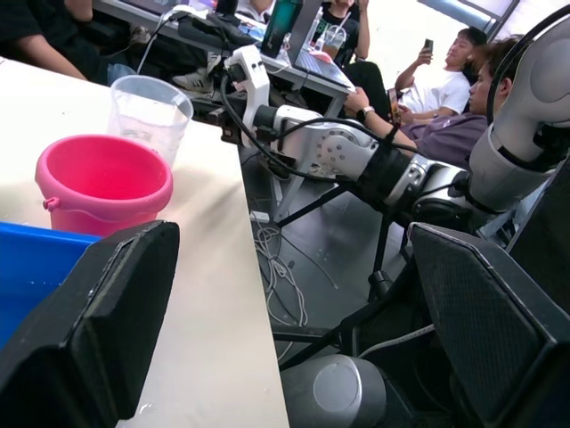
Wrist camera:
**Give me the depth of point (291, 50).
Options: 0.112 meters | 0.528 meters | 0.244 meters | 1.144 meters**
1.144 meters

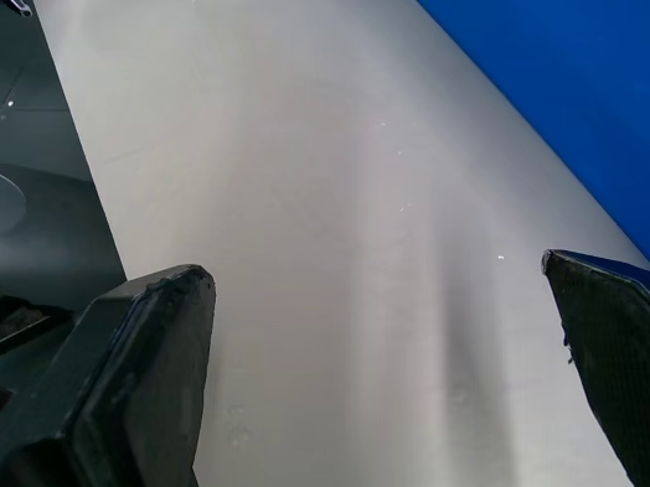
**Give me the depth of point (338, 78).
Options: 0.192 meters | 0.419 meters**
0.192 meters

